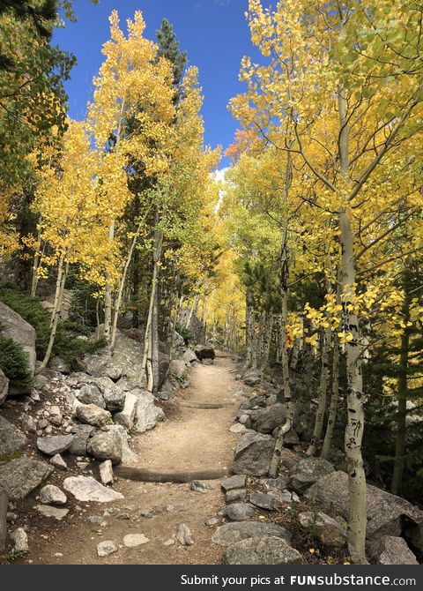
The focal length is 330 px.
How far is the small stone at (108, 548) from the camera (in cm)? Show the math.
Edge pixels: (96, 548), (117, 548)
Real size ~ 33.2 cm
Size in the image = 117 - 96 = 21 px
Depth = focal length * real size / size in the image = 330 * 33.2 / 21 = 521.7 cm
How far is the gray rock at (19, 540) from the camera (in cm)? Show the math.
Edge pixels: (18, 527), (20, 553)
Real size ~ 38.3 cm
Size in the image = sqrt((20 - 18)**2 + (553 - 527)**2) = 26 px
Depth = focal length * real size / size in the image = 330 * 38.3 / 26 = 486.1 cm
